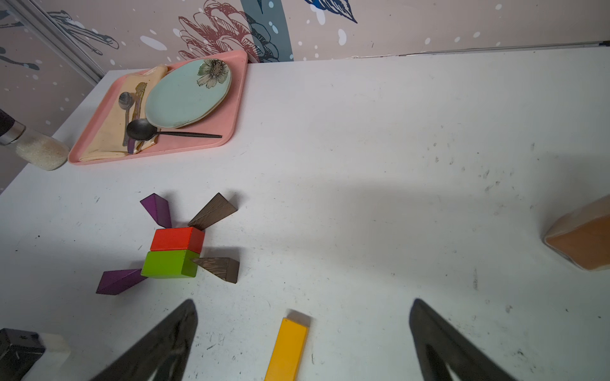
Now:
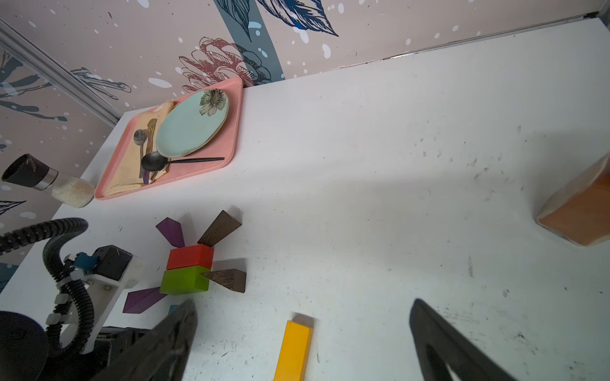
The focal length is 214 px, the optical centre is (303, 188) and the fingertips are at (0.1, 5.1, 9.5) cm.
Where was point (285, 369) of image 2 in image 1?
[278, 368]
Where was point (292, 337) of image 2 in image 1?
[287, 335]
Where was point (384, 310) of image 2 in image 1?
[385, 315]
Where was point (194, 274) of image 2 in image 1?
[182, 258]
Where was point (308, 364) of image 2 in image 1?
[302, 365]
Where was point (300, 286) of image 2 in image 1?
[298, 282]
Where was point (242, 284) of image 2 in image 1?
[235, 274]
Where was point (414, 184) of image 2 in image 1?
[424, 189]
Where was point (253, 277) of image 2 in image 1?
[246, 267]
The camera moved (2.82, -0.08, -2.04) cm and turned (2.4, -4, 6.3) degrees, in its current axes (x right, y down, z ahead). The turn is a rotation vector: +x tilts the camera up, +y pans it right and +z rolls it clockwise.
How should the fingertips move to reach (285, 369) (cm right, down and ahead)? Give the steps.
In image 1: (278, 368)
Lens distortion: small
Corrected for the turn = (278, 368) rotated by (-2.4, 4, -6.3) degrees = (313, 384)
Parallax in x = 313 - 285 = 28 px
Pixels from centre = 313 - 303 = 10 px
Depth = (focal length × move right - pixels from centre × move ahead) / parallax = (214 × 2.82 - 10 × (-2.04)) / 28 = (603.48 - (-20.4)) / 28 = 623.88 / 28 = 22.3 cm
Right of the camera ≈ -1.8 cm
Down from the camera ≈ 17.7 cm
Offset = (right, down, depth) - fingertips = (-1.8, 17.7, 22.3) - (0.1, 5.1, 9.5) = (-1.9, 12.6, 12.8) cm
Between the fingers? no
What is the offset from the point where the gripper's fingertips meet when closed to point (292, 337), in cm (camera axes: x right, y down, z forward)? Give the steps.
In image 1: (287, 335)
Lens distortion: small
Corrected for the turn = (287, 335) rotated by (-2.4, 4, -6.3) degrees = (319, 349)
Parallax in x = 319 - 292 = 27 px
Pixels from centre = 319 - 303 = 16 px
Depth = (focal length × move right - pixels from centre × move ahead) / parallax = (214 × 2.82 - 16 × (-2.04)) / 27 = (603.48 - (-32.64)) / 27 = 636.12 / 27 = 23.6 cm
Right of the camera ≈ -1.2 cm
Down from the camera ≈ 15.4 cm
Offset = (right, down, depth) - fingertips = (-1.2, 15.4, 23.6) - (0.1, 5.1, 9.5) = (-1.3, 10.3, 14.1) cm
Between the fingers? no
